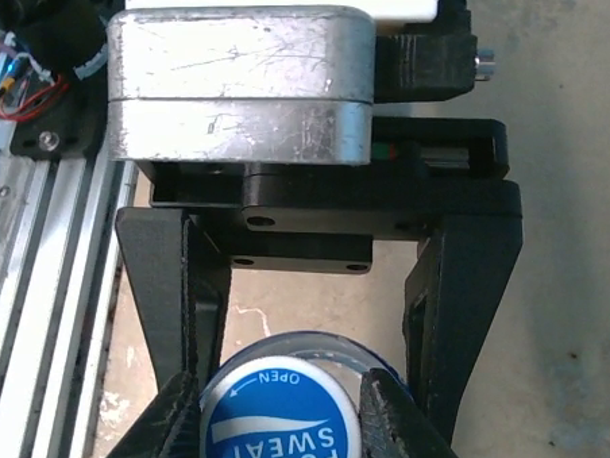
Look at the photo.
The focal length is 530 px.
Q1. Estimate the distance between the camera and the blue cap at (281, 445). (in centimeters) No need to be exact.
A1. 9 cm.

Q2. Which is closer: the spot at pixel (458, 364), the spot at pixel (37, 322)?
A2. The spot at pixel (458, 364).

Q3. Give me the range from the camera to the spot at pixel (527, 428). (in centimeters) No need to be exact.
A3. 28 cm.

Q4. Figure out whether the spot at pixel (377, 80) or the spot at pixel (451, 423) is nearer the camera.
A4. The spot at pixel (377, 80).

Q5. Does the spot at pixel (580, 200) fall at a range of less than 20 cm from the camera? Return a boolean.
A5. False

